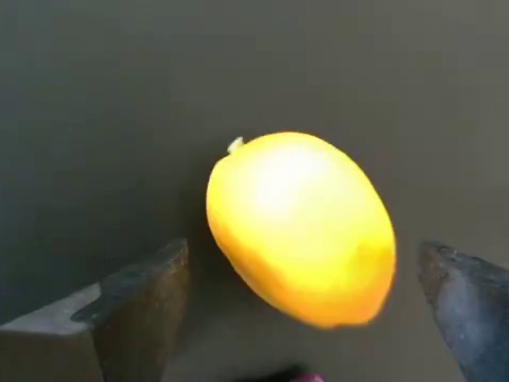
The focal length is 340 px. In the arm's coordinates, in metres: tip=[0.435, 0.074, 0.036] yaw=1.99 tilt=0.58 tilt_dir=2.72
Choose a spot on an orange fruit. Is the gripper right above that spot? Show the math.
Orange fruit: at (300, 227)
Going straight down, the gripper lands at: (307, 254)
Offset right in the picture ≈ -0.007 m
Offset up in the picture ≈ 0.010 m
Picture right, in the arm's axes = (cos(yaw), sin(yaw)) = (cos(1.99), sin(1.99)) = (-0.407, 0.913)
Picture up, in the arm's axes = (-sin(yaw), cos(yaw)) = (-0.913, -0.407)
Move = offset right × picture right + offset up × picture up = -0.007 × (-0.407, 0.913) + 0.010 × (-0.913, -0.407) = (-0.006, -0.010) m
New position = tip + move = (0.435, 0.074) + (-0.006, -0.010) = (0.429, 0.064) m
Distance to move = √((-0.006)² + (-0.010)²) = 0.012 m
Lined up (within 0.02 m)? 0.012 < 0.02, so yes
